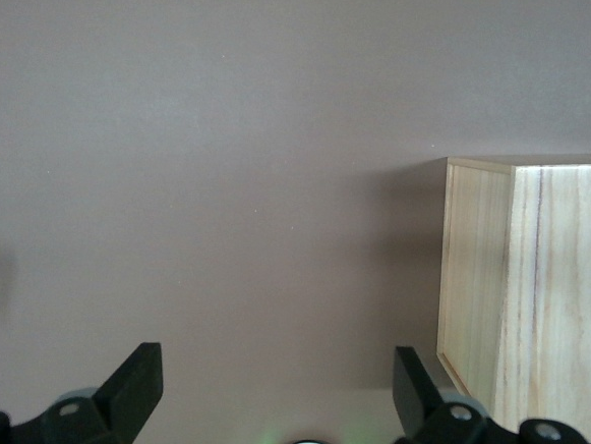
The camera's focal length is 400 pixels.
Input: Camera distance of the surface at (552,256) in centimetres? Number only.
Output: 43.0
Input: What depth would a depth sensor at the camera report for the surface at (455,47) in centimetres? Number only.
Output: 58.7
Input: How big is the depth gap between the surface at (91,159) and the surface at (65,440) in centimetres? Number only.
Output: 54.3
Input: How far into the scene is the surface at (290,295), counting from the camera in centimetres? Number only.
Output: 67.4
Input: What depth would a depth sensor at the camera report for the surface at (5,355) in centimetres? Number only.
Output: 71.5
Input: how far is it the surface at (290,295) to the surface at (91,159)
I need it in centimetres. Number only.
Output: 39.6
Input: How far back from the lens is the surface at (126,141) in centimetres? Number only.
Output: 63.2
